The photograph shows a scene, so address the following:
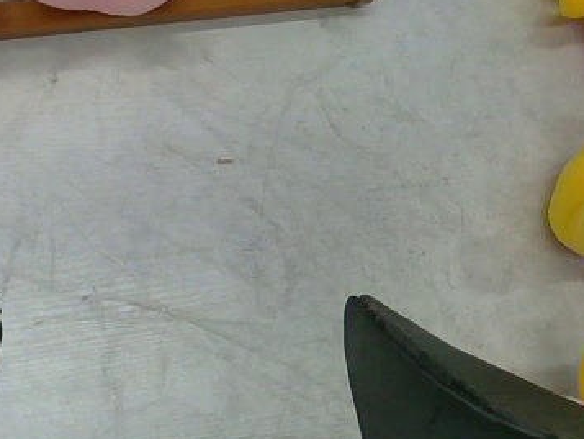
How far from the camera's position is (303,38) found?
451mm

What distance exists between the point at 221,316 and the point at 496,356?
171 mm

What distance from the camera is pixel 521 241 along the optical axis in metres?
0.441

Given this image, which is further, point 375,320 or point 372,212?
point 372,212

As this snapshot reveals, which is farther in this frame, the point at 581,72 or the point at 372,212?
the point at 581,72

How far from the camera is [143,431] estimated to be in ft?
1.158

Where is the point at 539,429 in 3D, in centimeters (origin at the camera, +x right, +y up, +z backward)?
(2.8, -2.4, -7.7)

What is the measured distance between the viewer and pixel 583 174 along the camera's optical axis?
0.415m

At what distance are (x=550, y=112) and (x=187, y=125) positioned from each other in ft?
0.831

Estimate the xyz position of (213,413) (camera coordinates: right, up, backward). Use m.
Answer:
(-0.045, -0.111, -0.365)

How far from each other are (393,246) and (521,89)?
154 millimetres

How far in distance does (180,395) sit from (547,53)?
35.2 centimetres

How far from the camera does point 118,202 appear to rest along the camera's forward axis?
38.8cm

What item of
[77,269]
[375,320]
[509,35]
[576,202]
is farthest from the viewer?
[509,35]

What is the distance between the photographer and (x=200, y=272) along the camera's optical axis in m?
0.387

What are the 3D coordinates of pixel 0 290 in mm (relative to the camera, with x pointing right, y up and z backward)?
(-170, -42, -356)

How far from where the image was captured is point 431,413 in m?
0.098

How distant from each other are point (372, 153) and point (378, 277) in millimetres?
83

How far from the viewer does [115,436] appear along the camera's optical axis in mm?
349

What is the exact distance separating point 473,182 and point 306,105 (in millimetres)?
121

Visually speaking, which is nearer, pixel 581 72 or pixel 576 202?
pixel 576 202

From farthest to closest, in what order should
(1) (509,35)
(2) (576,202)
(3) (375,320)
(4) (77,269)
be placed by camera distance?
(1) (509,35), (2) (576,202), (4) (77,269), (3) (375,320)

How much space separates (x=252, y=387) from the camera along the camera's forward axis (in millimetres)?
375
